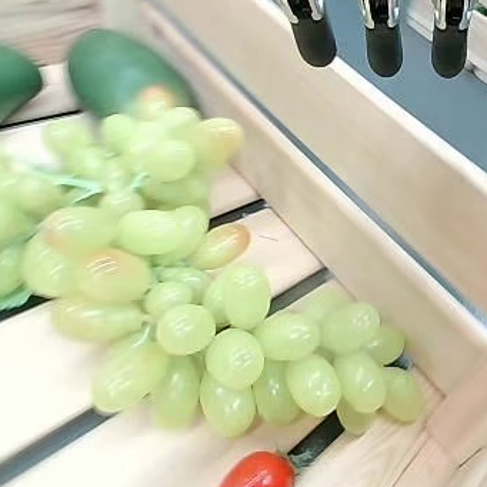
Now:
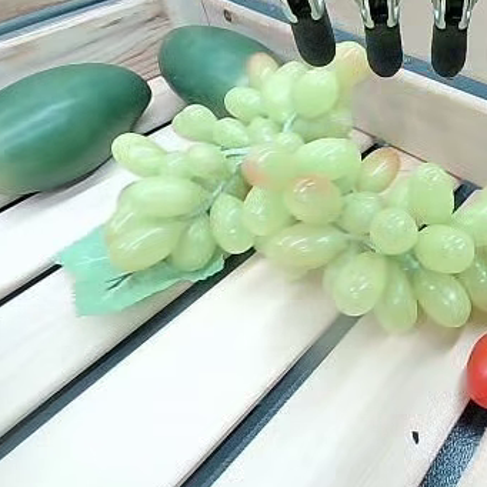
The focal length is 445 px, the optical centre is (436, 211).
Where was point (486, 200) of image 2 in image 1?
[305, 312]
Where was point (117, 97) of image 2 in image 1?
[0, 84]
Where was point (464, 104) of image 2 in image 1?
[324, 211]
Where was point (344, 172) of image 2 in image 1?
[169, 249]
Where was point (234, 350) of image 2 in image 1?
out of view
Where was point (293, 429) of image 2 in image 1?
out of view
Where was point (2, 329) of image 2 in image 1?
out of view
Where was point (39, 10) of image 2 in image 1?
out of view
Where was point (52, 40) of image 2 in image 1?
out of view
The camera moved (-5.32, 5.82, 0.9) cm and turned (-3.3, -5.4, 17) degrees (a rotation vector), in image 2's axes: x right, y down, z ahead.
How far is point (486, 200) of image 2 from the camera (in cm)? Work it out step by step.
Same point in image 1: (305, 312)
Lens distortion: small
Without the rotation = (305, 312) rotated by (3.3, 5.4, -17) degrees = (380, 311)
Parallax in y = 311 - 200 = 111 px
Pixels from centre = 311 - 211 = 100 px
Depth = (focal length * move down - pixels from centre * move ahead) / parallax = (445 * 5.82 - 100 * 0.9) / 111 = (2589.9 - 90) / 111 = 2499.9 / 111 = 22.5 cm
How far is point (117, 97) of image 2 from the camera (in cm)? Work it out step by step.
Same point in image 1: (0, 84)
Lens distortion: small
Without the rotation = (0, 84) rotated by (3.3, 5.4, -17) degrees = (52, 186)
Parallax in y = 186 - 97 = 89 px
Pixels from centre = 186 - 211 = -25 px
Depth = (focal length * move down - pixels from centre * move ahead) / parallax = (445 * 5.82 - (-25) * 0.9) / 89 = (2589.9 - (-22.5)) / 89 = 2612.4 / 89 = 29.4 cm
